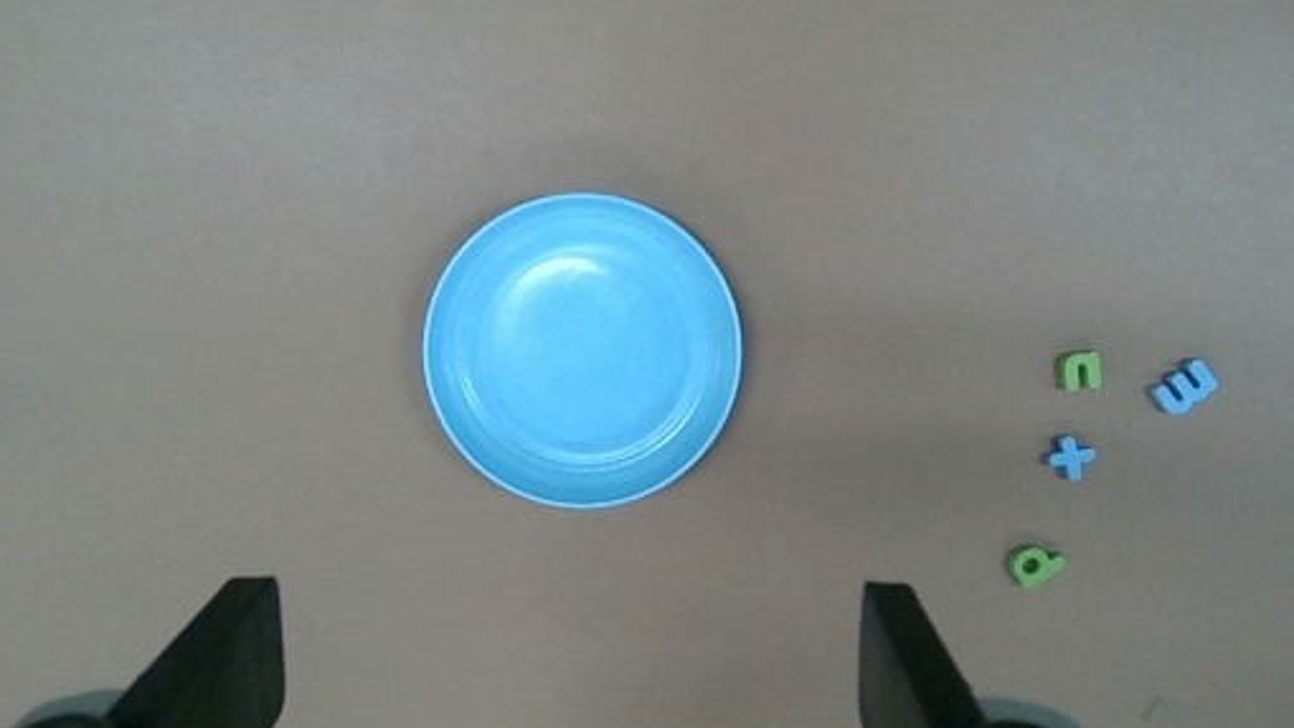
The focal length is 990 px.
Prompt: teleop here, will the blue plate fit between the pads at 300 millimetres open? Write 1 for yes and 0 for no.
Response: 1

